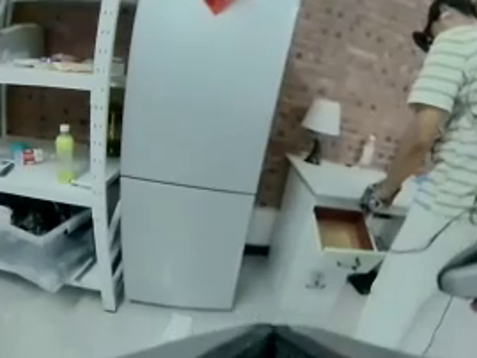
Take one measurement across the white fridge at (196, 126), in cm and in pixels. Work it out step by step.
Physical span ≈ 52.4 cm
Edges: (124, 111), (266, 141)
Span in the image = √((266 − 124)² + (141 − 111)²) = 145 px
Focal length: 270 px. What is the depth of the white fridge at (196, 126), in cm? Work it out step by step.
Depth = focal length × physical span ÷ span in the image = 270 × 52.4 ÷ 145 = 97.6 cm
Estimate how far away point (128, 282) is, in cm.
114.0
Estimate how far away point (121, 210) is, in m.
0.994
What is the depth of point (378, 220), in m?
1.737
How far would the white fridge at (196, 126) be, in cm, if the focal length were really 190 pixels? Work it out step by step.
Depth = focal length × physical span ÷ span in the image = 190 × 52.4 ÷ 145 = 68.7 cm
